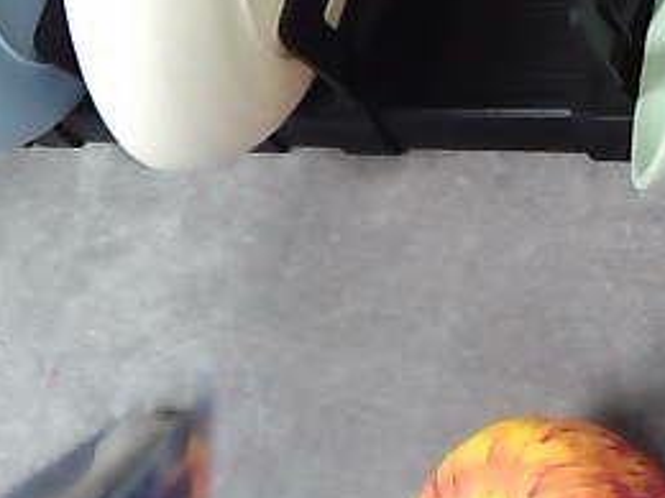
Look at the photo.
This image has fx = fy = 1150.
Question: Depth of the spot at pixel [599, 3] from the viewer (meters)? Answer in JSON.
Answer: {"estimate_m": 0.304}

Question: Who is nearer to the camera, the spot at pixel [274, 21] or the spot at pixel [277, 348]? Answer in JSON.
Answer: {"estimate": "spot at pixel [274, 21]"}

Question: Tell me which of the spot at pixel [85, 481] and the spot at pixel [249, 167] sits nearer to the lens. Answer in JSON.
Answer: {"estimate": "spot at pixel [85, 481]"}

Question: Tell me the distance from the viewpoint to the spot at pixel [344, 261]. In meters, please. Answer in JSON.
Answer: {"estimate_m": 0.407}

Question: distance the spot at pixel [344, 261] and the spot at pixel [387, 70]
In meters, please. Answer in JSON.
Answer: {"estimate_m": 0.069}

Question: Give the 3D distance separating the spot at pixel [277, 348] and the spot at pixel [85, 481]. In meters, please. Answer in JSON.
Answer: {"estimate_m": 0.308}

Question: What's the depth to the spot at pixel [387, 70] (meters)? Answer in JSON.
Answer: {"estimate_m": 0.404}

